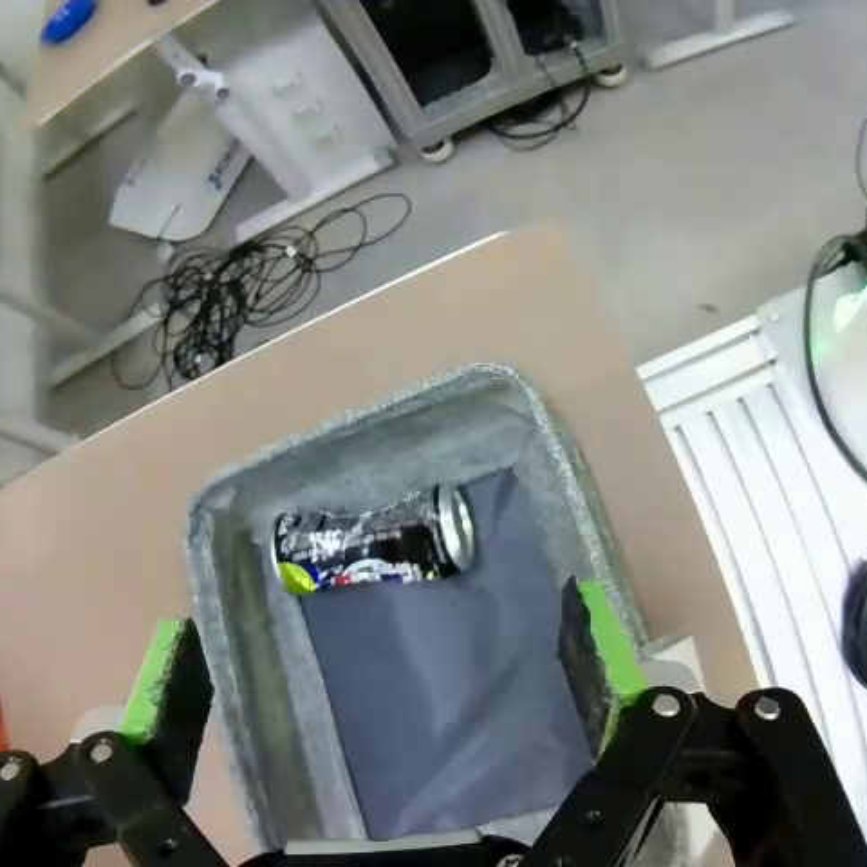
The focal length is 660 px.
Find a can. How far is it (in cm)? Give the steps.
Pixel: (410, 540)
Edge pixels: (272, 561), (471, 526)
Apparent size = sqrt((471 - 272)^2 + (561 - 526)^2) = 202 px
Real size ≈ 12.3 cm
Distance from the camera = focal length * real size / apparent size = 660 * 12.3 / 202 = 40.2 cm
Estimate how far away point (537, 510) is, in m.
0.378
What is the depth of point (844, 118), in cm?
107.3
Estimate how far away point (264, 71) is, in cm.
128.7
